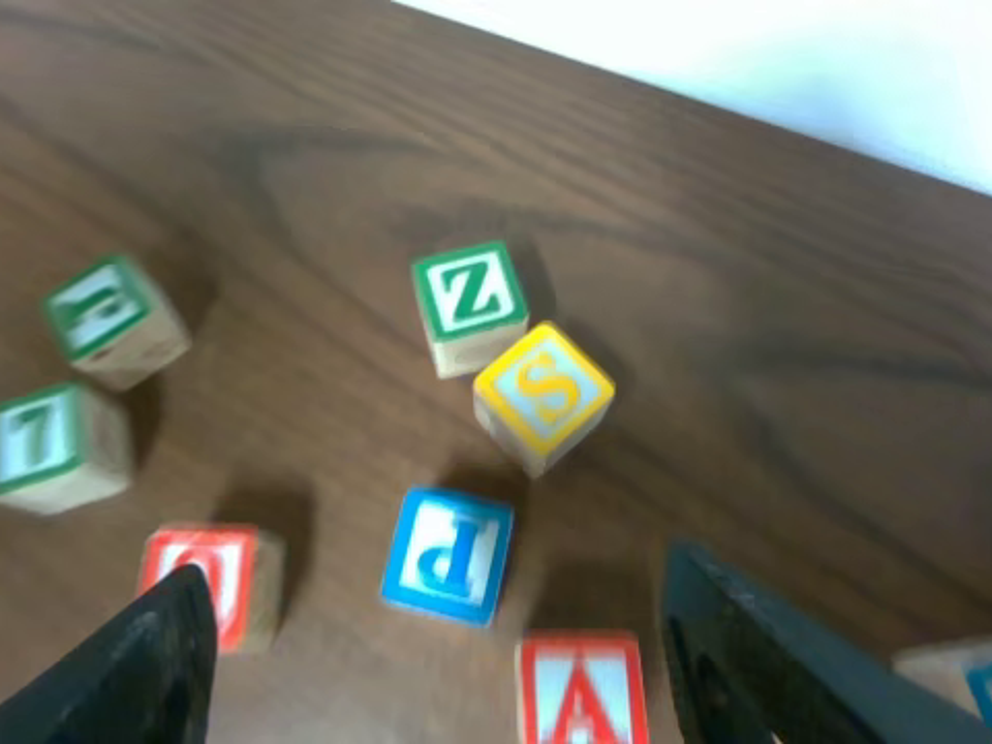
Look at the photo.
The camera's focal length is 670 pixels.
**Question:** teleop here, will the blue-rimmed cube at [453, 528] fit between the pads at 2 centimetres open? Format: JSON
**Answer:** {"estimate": false}

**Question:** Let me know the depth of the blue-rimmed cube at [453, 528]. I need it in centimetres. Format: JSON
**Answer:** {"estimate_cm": 18.0}

